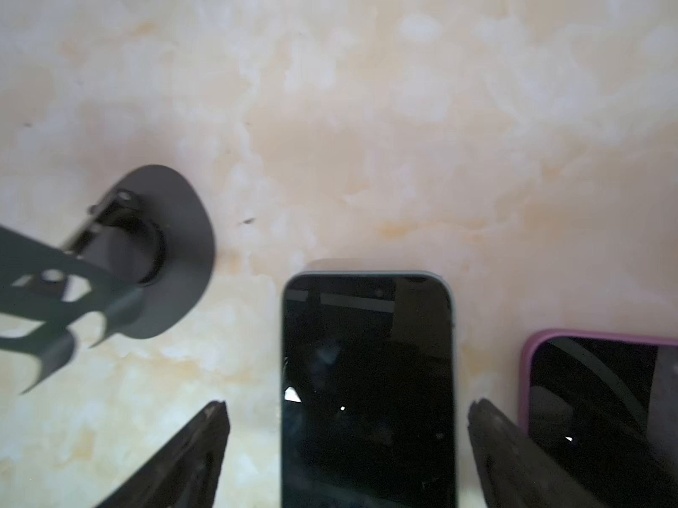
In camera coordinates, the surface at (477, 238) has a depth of 115 millimetres.
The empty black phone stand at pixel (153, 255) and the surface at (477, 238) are 154 millimetres apart.
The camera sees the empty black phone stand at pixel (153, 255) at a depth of 147 millimetres.
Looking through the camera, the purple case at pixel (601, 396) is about 92 millimetres away.
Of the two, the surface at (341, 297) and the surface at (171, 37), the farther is the surface at (171, 37).
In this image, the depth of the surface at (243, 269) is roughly 140 millimetres.
